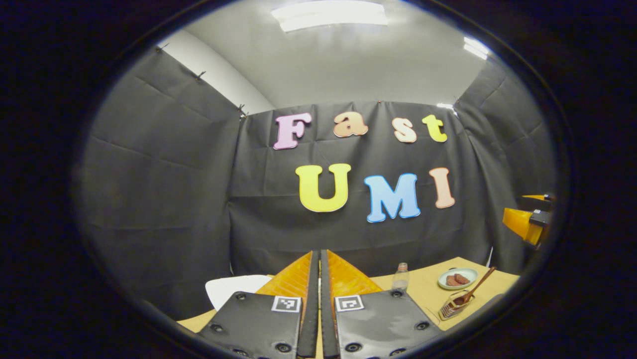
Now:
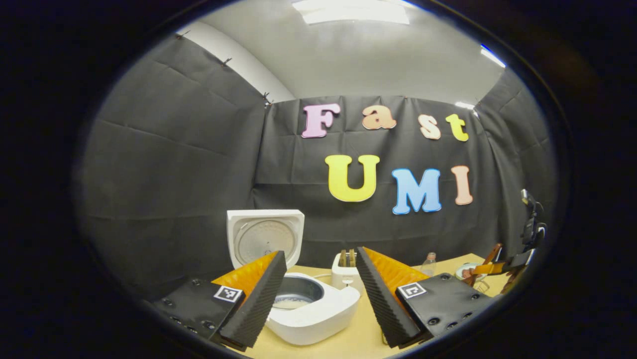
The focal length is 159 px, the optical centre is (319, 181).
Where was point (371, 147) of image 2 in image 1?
[342, 155]
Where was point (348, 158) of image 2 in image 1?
[319, 168]
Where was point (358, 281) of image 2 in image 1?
hidden
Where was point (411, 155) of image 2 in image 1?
[385, 160]
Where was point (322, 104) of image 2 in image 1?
[294, 114]
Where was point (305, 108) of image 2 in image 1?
[277, 119]
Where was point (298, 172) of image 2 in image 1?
[270, 184]
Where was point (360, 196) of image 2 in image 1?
[331, 206]
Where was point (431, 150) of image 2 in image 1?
[406, 154]
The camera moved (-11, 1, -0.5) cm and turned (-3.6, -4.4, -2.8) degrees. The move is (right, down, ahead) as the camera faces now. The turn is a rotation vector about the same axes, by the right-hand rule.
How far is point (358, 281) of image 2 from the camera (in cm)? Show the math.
Same point in image 1: hidden, so can't triangulate
Depth by eye ≈ 47.5 cm
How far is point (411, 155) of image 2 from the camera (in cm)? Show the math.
Same point in image 1: (385, 160)
Lens distortion: too large to triangulate
Depth by eye ≈ 93.5 cm
